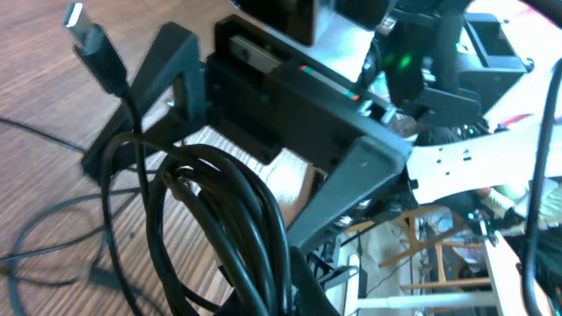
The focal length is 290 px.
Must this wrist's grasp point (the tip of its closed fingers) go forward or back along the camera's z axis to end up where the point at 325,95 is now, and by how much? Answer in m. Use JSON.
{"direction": "forward", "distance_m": 0.030}

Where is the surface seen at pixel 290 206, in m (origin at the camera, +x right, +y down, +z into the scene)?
(0.013, 0.074, 0.439)

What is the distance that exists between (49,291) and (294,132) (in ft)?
0.74

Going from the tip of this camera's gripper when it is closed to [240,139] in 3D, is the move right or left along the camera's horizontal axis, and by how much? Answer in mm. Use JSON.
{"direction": "left", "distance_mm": 24}

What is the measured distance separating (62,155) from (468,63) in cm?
32.8

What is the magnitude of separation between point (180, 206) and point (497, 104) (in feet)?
1.01

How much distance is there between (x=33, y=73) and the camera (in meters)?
0.26

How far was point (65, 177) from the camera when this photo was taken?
0.25m

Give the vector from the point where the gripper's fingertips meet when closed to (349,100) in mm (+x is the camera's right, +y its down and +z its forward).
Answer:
(31, -59, 30)

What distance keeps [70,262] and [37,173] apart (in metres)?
0.08

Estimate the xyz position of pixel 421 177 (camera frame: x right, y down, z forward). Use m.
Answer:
(0.170, 0.023, 0.346)

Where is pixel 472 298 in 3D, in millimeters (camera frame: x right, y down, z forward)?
(908, 665, 1337)

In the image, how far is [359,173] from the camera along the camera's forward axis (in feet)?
0.36

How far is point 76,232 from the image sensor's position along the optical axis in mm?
239

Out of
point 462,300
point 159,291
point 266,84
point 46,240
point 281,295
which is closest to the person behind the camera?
point 281,295

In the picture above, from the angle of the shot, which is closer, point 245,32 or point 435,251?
point 245,32

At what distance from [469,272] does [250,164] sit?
9.097 feet

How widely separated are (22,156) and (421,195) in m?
0.41

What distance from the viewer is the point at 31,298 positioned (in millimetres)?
206

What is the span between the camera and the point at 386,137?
0.12 m

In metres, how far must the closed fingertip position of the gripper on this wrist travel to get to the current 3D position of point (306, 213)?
0.02

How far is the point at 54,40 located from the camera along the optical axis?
0.913 ft

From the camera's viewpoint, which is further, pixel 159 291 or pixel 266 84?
pixel 159 291

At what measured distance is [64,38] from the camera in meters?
0.29

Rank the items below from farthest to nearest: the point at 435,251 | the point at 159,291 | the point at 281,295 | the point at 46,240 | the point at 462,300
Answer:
the point at 435,251 > the point at 462,300 > the point at 159,291 > the point at 46,240 > the point at 281,295

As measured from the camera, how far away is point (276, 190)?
42.8 centimetres

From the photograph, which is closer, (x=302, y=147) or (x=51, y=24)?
(x=302, y=147)
